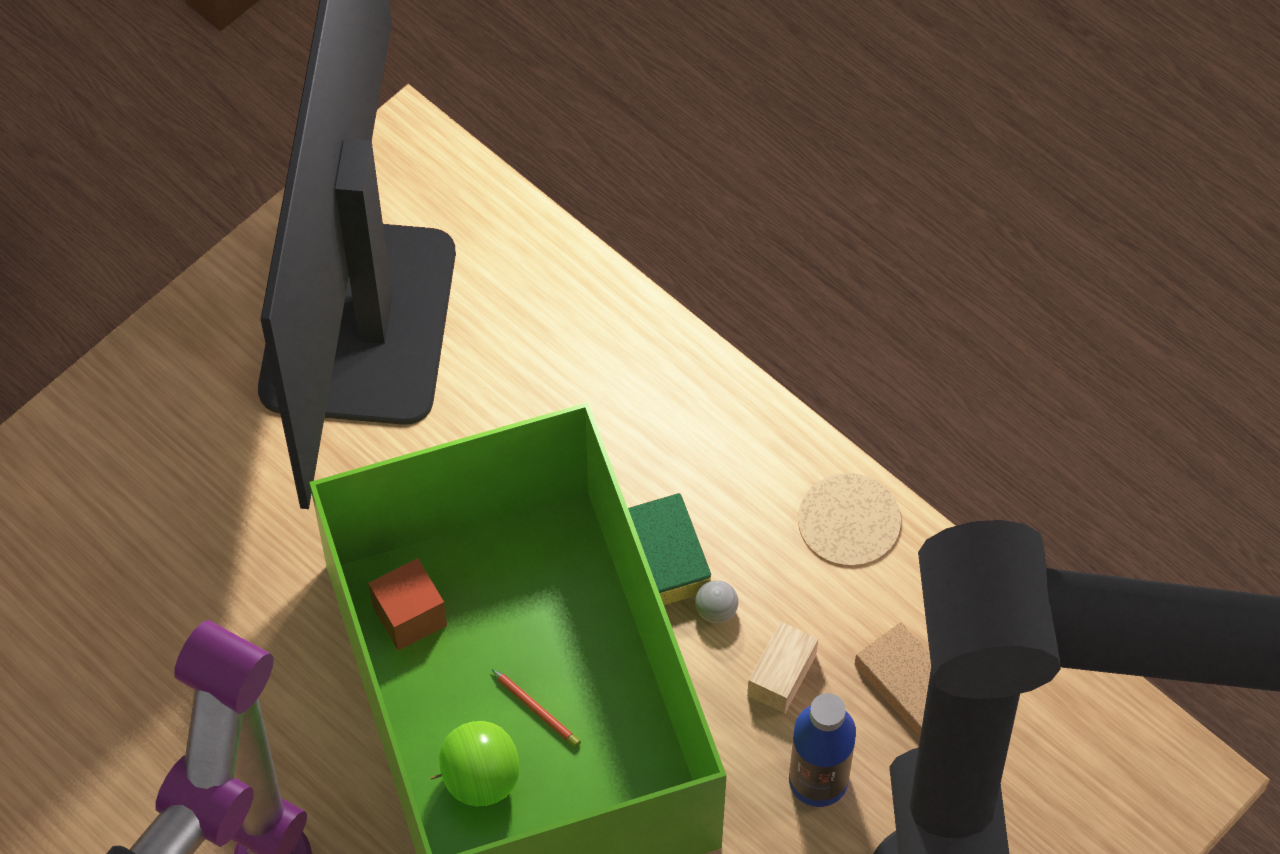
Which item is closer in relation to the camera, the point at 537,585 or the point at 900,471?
the point at 537,585

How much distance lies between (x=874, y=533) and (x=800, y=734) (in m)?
0.289

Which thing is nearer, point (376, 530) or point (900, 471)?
point (376, 530)

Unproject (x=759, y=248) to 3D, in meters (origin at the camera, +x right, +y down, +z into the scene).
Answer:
(0.150, -0.225, 3.876)

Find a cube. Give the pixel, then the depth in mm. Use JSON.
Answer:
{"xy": [407, 604], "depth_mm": 2801}

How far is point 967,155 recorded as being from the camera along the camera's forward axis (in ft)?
12.940

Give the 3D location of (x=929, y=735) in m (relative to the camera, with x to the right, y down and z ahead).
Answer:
(0.222, 0.237, 2.362)

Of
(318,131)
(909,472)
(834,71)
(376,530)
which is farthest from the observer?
(834,71)

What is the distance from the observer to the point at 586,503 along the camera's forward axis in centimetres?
290.9

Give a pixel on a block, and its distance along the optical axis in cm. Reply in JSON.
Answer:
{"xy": [782, 667], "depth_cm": 279.2}

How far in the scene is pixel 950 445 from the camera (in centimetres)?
374.1

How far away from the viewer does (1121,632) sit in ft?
7.221

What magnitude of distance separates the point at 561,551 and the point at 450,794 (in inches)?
10.32

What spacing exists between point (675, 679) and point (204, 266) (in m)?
0.686

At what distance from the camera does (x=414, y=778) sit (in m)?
2.775

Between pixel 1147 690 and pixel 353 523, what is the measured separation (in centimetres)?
74.2

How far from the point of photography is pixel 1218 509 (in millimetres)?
3699

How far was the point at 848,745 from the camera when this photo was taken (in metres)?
2.670

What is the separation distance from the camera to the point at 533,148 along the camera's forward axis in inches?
155.47
